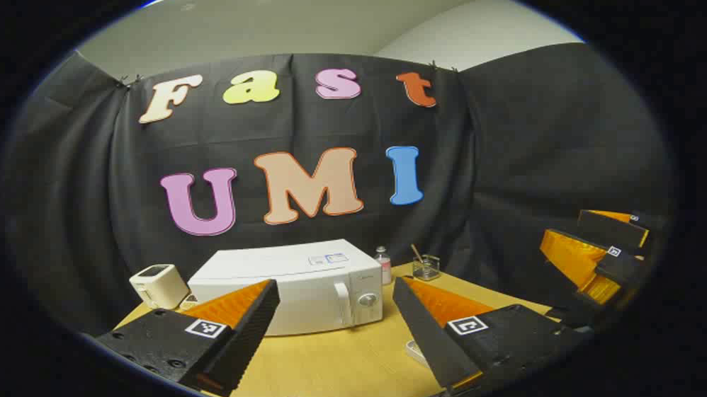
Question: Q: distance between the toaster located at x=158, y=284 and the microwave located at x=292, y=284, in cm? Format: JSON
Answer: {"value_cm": 49.0}

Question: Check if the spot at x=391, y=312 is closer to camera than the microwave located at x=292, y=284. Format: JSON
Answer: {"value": false}

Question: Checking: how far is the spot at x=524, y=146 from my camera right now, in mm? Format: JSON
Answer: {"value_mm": 754}

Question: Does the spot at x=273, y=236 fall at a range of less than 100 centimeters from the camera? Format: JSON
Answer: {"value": true}

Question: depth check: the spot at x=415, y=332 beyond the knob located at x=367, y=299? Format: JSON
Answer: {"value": false}

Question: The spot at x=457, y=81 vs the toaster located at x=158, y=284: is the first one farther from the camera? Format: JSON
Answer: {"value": true}

